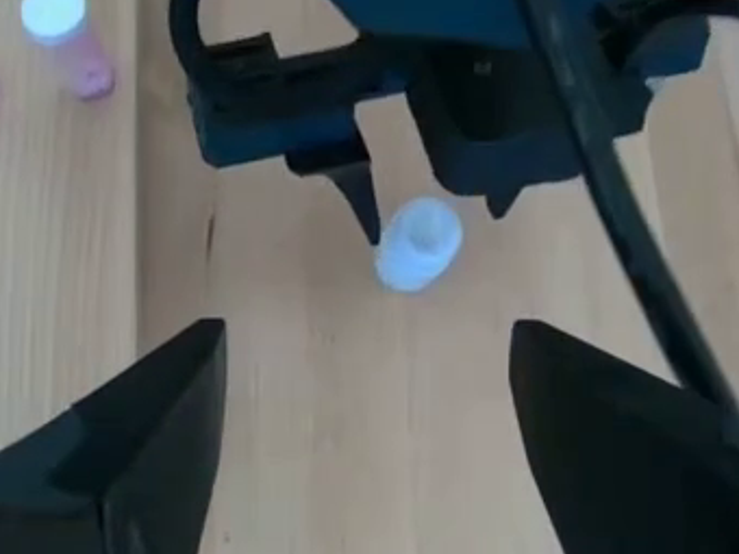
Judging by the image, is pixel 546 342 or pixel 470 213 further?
pixel 470 213

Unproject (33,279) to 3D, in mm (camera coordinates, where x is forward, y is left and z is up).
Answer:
(302, 151, -1)

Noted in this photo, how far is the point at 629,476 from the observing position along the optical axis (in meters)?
0.078

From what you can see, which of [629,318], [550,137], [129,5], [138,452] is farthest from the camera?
[629,318]

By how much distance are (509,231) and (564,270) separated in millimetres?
34

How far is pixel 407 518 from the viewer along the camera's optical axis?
0.343 m

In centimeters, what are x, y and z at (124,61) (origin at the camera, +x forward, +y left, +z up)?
(33.0, 12.1, 10.6)

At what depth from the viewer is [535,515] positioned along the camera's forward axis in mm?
350

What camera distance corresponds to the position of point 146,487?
0.067 m

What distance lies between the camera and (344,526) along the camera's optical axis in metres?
0.339

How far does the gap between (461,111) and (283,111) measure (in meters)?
0.063

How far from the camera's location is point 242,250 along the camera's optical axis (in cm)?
36.2

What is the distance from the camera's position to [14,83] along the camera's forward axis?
0.320 metres

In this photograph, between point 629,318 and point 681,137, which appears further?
point 681,137

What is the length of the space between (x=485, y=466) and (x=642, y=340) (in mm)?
104

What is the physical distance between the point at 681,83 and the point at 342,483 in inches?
11.40

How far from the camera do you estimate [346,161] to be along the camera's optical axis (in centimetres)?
25.2

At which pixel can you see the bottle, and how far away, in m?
[420, 248], 0.321 m
